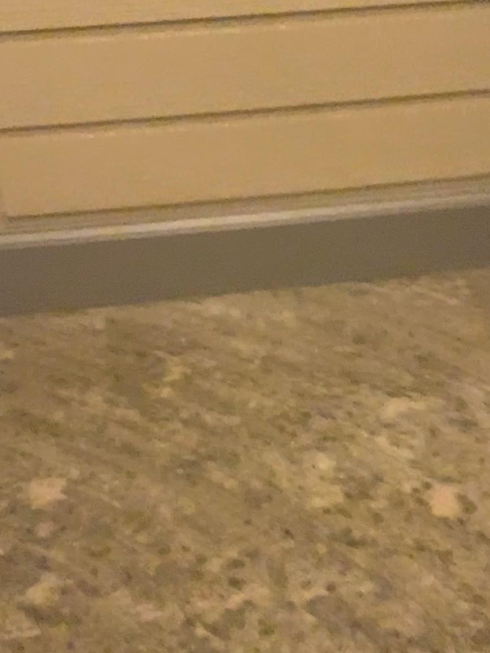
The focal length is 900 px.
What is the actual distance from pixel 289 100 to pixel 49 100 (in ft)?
2.69

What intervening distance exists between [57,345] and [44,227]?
474 millimetres

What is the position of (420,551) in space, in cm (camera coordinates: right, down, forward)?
(39, 50, 198)

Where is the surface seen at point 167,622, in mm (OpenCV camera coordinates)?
(-161, 608, 1823)

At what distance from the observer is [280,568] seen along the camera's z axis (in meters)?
1.96

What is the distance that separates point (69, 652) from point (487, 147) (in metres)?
2.40

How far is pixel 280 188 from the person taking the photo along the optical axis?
131 inches

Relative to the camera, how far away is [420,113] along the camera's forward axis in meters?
3.29

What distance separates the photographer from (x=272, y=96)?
320 cm

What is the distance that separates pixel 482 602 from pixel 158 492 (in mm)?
839

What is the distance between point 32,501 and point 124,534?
0.29 metres

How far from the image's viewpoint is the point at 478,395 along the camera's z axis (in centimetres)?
258

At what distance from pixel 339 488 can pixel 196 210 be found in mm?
1438

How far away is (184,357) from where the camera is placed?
9.53 ft

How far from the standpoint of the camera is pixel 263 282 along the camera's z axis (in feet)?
11.1

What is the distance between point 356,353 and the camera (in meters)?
2.86

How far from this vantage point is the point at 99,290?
3.33m

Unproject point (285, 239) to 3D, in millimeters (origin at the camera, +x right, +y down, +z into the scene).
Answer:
(149, -320, 3364)
